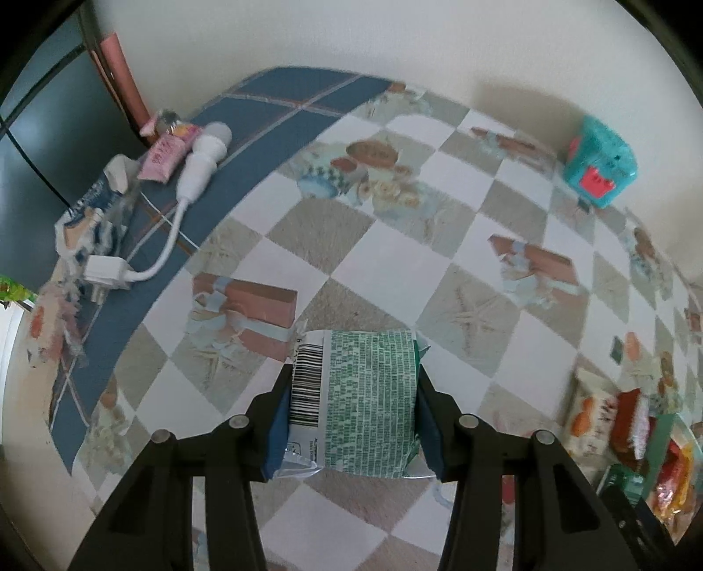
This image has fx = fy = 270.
The distance separating the pink tube at (167, 154) and the light green snack packet at (365, 400) is roughly 336 mm.
Out of the pink tube at (167, 154) and the light green snack packet at (365, 400), closest to the camera is the light green snack packet.
The estimated distance from pixel (151, 250) to pixel (501, 436) is 297 mm.
